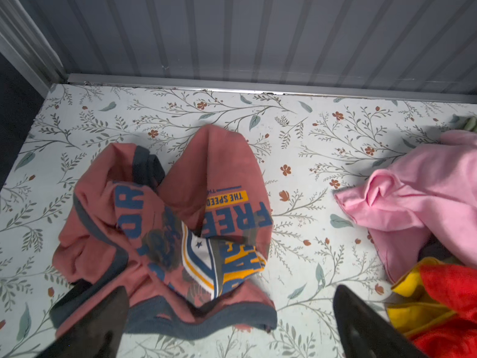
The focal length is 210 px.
Question: remaining TCP advance to the light pink garment at (451, 191)? Tell me briefly.
Answer: About 13.9 cm along the axis.

Question: Could you tell me the side and height adjustment to line the gripper up with the yellow garment at (414, 316)? Answer in a sentence.
Answer: Correction is 20.4 cm right and 13.9 cm down.

Question: Find the left/right offset of the light pink garment at (451, 191) relative to the tips of the gripper. Tell me briefly.
Answer: From here, 25.5 cm right.

Question: What's the along-axis gap between the gripper tips and the yellow garment at (414, 316)? Tell me briefly.
Answer: Estimated 7.4 cm.

Question: Is the tool tip left of the cloth at (128, 241)? (Y/N)
Answer: N

Question: What distance along the pointing axis separates the jaws from the cloth at (128, 241)? Tell me briefly.
Answer: Still 8.7 cm.

